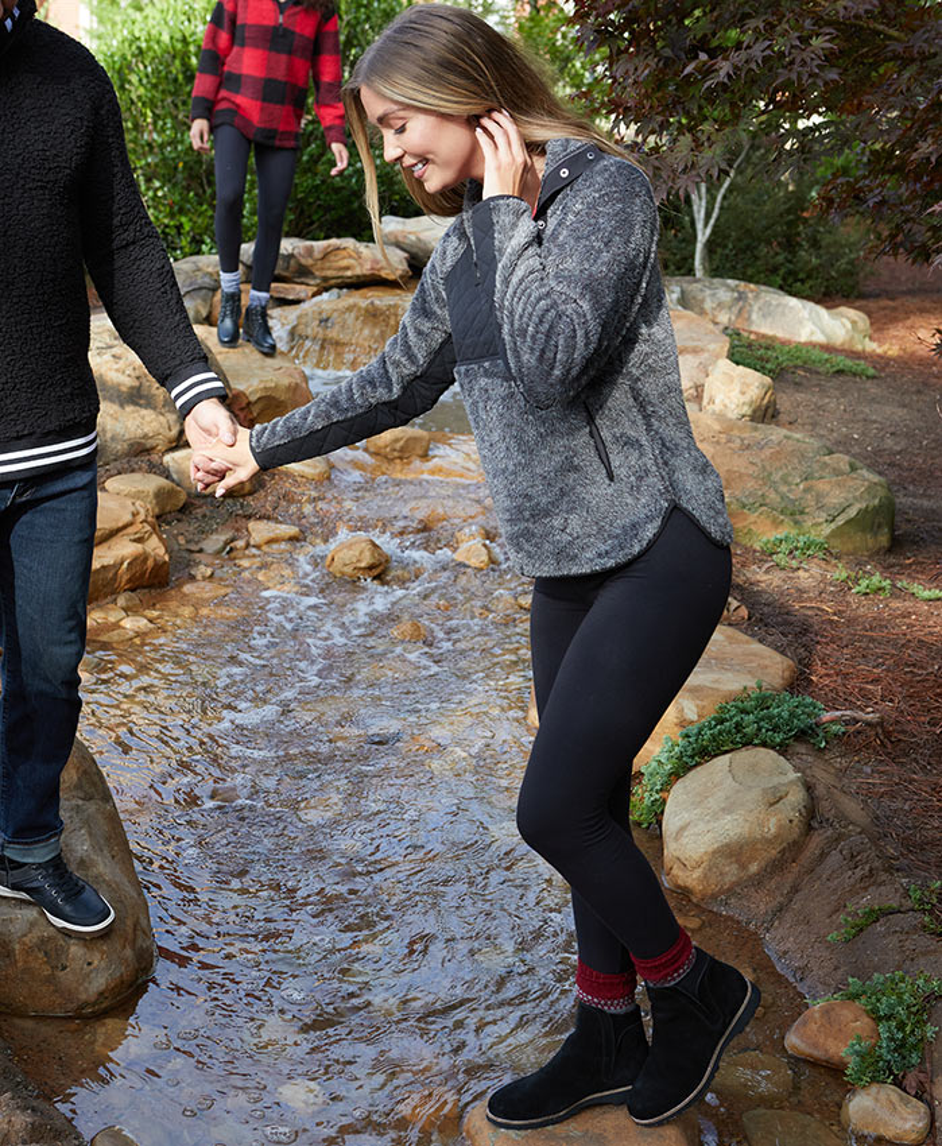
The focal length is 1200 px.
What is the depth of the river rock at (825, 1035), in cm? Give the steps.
Edge pixels: (784, 1036), (879, 1036)
Actual span ≈ 21.7 cm
Apparent span = 879 - 784 = 95 px
Depth = focal length * actual span / apparent span = 1200 * 21.7 / 95 = 274.1 cm
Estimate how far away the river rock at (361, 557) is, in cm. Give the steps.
Edge pixels: (325, 559), (389, 559)
Actual span ≈ 31.2 cm
Apparent span = 389 - 325 = 64 px
Depth = focal length * actual span / apparent span = 1200 * 31.2 / 64 = 585.0 cm
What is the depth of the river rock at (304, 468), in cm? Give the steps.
Edge pixels: (286, 472), (329, 462)
Actual span ≈ 25.0 cm
Apparent span = sqrt((329 - 286)^2 + (472 - 462)^2) = 44 px
Depth = focal length * actual span / apparent span = 1200 * 25.0 / 44 = 681.8 cm
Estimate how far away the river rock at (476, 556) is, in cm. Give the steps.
Edge pixels: (454, 556), (492, 556)
Actual span ≈ 19.5 cm
Apparent span = 492 - 454 = 38 px
Depth = focal length * actual span / apparent span = 1200 * 19.5 / 38 = 615.8 cm
